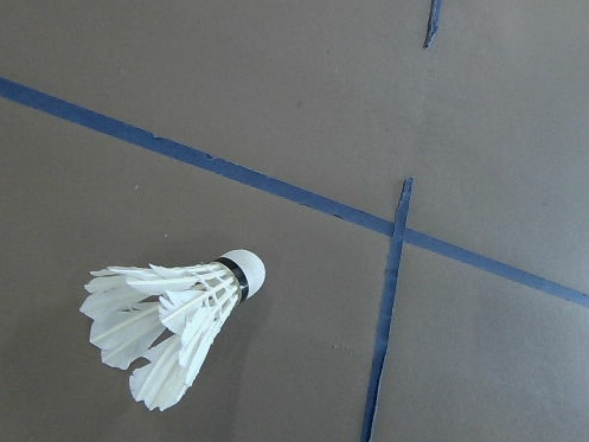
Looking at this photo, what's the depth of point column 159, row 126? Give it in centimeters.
Looks like 28.9 cm.
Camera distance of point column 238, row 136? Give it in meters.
0.308 m from the camera.
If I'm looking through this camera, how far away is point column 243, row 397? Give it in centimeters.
Roughly 27.8 cm.
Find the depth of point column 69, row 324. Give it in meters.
About 0.251 m.
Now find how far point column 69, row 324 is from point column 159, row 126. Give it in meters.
Looks like 0.105 m.
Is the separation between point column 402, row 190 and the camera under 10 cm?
No
